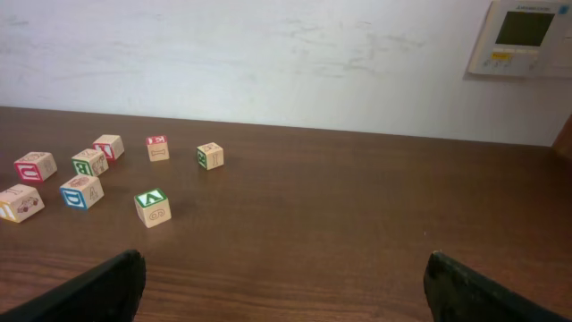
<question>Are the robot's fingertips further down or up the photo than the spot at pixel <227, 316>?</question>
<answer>Up.</answer>
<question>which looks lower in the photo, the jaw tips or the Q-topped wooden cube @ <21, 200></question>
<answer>The jaw tips.</answer>
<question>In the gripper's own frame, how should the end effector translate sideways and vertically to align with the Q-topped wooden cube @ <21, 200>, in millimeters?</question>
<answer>Left by 304 mm / down by 109 mm.</answer>
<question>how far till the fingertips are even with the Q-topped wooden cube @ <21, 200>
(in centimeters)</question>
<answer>Approximately 21 cm.</answer>
